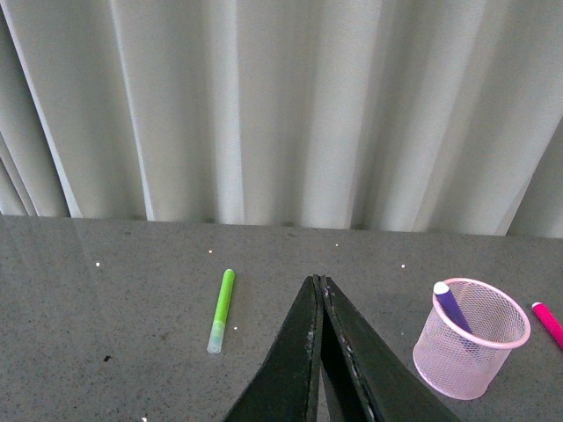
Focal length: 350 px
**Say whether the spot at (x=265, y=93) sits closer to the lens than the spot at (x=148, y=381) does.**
Nope

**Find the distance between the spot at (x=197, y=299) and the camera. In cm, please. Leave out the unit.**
47.5

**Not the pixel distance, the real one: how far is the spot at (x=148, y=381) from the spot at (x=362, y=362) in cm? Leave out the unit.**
37.1

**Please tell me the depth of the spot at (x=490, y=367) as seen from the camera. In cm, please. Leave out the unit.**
33.9

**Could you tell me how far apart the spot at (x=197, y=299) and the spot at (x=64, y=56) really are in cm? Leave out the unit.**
38.6

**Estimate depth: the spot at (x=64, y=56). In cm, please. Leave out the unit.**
48.6

